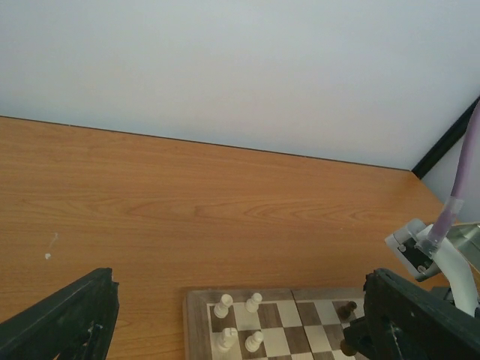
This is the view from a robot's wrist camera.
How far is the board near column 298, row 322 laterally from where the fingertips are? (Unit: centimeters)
Maybe 7.4cm right.
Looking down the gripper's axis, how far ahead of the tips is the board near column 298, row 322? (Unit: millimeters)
188mm or so.
